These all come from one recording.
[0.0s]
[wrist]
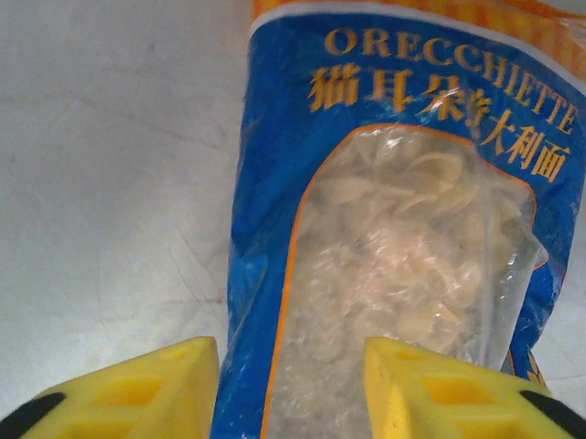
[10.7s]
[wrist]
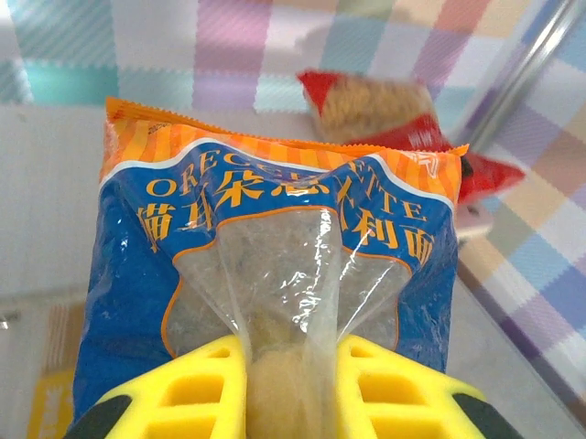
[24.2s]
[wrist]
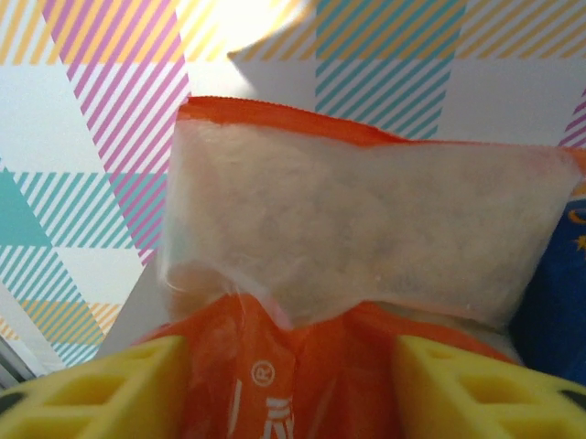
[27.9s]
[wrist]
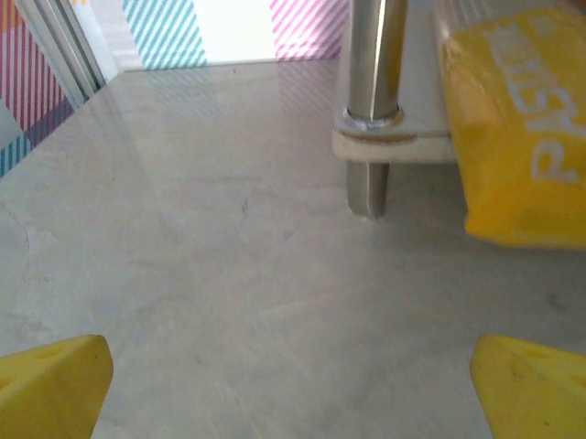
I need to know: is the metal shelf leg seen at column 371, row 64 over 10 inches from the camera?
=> no
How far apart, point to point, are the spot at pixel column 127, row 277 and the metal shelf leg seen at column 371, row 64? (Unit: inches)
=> 6.9 inches
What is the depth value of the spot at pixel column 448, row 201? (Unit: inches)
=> 9.0 inches
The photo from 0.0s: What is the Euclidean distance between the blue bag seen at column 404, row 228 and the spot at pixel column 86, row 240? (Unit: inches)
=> 4.9 inches
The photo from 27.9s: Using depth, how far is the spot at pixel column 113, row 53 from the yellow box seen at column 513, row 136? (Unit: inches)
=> 19.1 inches
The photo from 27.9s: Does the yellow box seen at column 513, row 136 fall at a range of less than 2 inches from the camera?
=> no
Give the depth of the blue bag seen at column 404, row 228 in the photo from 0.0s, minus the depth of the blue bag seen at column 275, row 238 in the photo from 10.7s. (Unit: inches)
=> 1.6 inches
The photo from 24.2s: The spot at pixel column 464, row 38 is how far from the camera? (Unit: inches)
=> 8.6 inches
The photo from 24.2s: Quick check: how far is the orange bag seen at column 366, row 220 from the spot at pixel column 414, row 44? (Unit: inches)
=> 6.1 inches
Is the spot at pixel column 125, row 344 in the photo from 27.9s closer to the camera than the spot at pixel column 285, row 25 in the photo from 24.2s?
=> yes
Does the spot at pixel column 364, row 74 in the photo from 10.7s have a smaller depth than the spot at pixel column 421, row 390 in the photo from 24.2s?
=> no
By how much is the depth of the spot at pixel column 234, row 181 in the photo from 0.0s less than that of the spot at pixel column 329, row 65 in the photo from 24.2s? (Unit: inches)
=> 2.9 inches
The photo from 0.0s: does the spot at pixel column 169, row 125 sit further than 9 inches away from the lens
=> no
